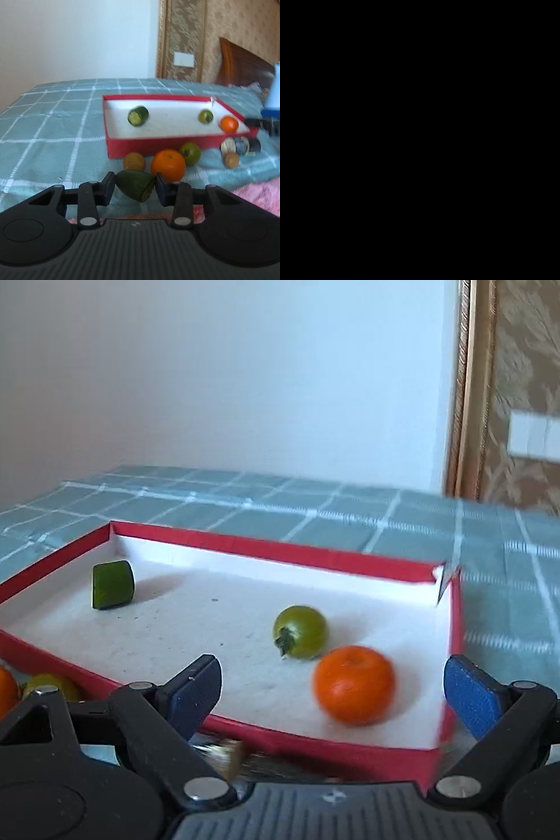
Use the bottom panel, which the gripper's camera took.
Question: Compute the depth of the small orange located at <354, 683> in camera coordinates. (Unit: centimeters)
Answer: Roughly 20.2 centimeters from the viewpoint.

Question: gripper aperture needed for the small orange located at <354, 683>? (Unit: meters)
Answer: Probably around 0.042 meters.

